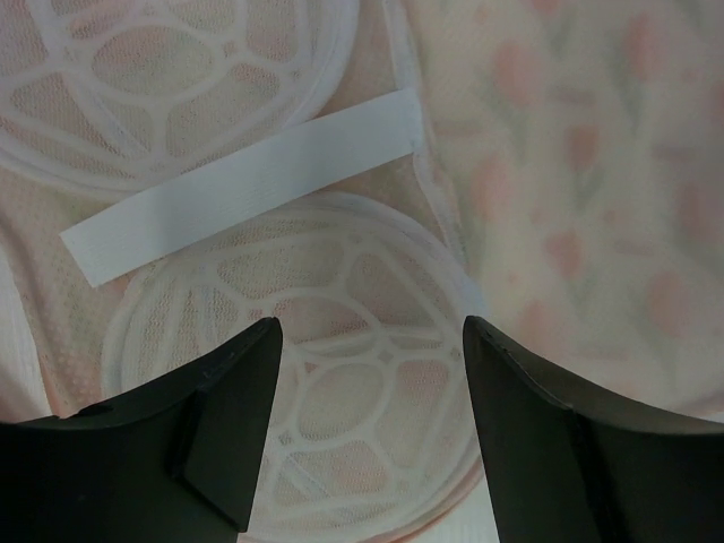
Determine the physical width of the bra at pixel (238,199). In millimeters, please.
26mm
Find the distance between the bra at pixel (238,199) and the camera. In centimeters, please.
17.8cm
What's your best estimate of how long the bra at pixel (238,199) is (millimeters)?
142mm
